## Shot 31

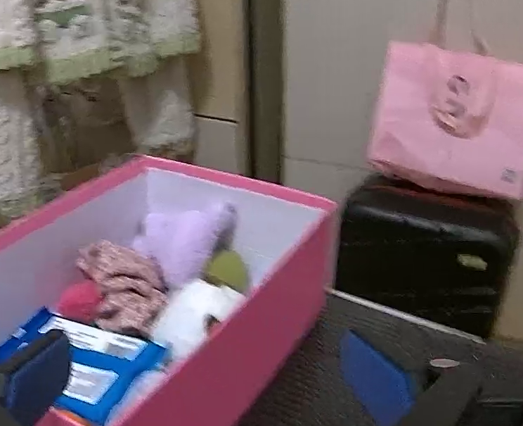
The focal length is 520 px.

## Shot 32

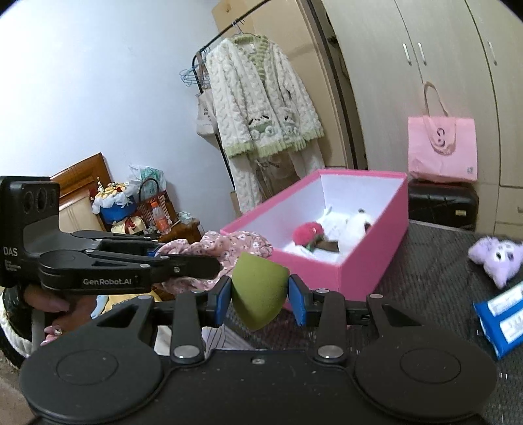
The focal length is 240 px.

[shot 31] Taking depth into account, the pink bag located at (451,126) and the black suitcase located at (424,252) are 243 mm apart.
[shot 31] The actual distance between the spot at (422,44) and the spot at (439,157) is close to 247 mm.
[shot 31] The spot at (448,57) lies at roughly 947 mm from the camera.
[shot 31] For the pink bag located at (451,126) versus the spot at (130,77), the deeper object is the spot at (130,77).
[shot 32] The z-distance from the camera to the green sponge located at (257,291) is 131 mm.
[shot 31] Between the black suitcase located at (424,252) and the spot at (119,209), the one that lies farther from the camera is the black suitcase located at (424,252).
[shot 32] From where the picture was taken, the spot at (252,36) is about 956 mm away.
